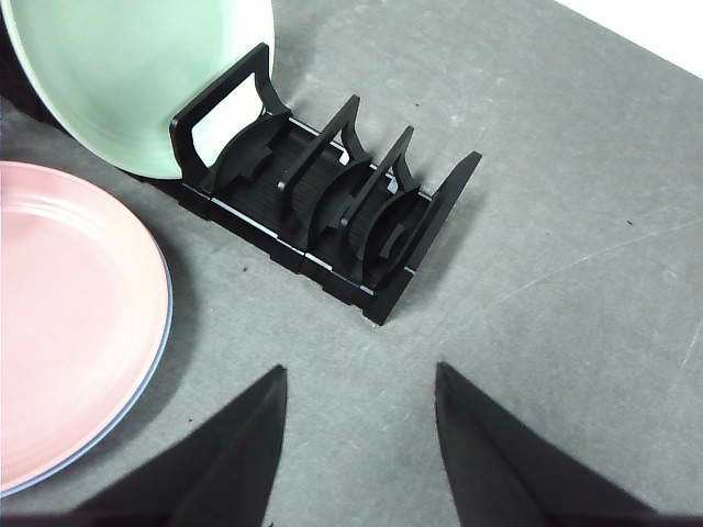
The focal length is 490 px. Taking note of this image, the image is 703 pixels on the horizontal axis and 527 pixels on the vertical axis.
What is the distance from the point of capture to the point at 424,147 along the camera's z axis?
0.442 m

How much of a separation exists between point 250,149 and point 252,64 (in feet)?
0.192

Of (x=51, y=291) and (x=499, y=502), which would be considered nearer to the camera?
(x=499, y=502)

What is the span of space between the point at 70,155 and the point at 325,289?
0.210 metres

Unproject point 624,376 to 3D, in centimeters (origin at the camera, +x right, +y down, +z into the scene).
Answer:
(19.7, 8.5, 37.2)

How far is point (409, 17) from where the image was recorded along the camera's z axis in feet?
1.727

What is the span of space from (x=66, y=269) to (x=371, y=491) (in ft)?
0.769

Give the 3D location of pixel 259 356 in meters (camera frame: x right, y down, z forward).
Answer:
(-0.065, 0.061, 0.321)

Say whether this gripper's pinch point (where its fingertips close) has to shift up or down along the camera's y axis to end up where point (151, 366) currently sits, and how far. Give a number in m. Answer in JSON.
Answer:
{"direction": "down", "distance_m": 0.029}

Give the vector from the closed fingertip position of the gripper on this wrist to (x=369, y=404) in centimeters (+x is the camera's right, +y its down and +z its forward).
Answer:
(0.5, 6.3, 19.9)

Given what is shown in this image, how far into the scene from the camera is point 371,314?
0.343 m

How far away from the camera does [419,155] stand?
0.436 metres

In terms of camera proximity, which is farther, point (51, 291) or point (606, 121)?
point (606, 121)

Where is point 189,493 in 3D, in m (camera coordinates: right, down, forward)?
(-0.024, 0.033, 0.070)

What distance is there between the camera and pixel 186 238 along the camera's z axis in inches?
13.80

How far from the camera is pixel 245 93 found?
379 millimetres

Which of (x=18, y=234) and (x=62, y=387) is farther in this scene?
(x=18, y=234)

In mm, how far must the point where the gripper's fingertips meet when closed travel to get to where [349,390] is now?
208

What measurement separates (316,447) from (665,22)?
60.3 cm

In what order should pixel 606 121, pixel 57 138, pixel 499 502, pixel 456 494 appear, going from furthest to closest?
1. pixel 606 121
2. pixel 57 138
3. pixel 456 494
4. pixel 499 502

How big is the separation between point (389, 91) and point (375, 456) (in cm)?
32.3

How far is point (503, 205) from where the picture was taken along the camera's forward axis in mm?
428

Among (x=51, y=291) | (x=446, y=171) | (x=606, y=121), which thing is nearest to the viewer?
(x=51, y=291)

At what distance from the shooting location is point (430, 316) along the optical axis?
0.362 metres

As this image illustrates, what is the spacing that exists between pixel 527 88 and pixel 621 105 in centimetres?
10.8

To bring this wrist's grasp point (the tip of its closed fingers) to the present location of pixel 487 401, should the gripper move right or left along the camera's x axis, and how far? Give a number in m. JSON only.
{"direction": "right", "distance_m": 0.025}

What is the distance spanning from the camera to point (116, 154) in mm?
307
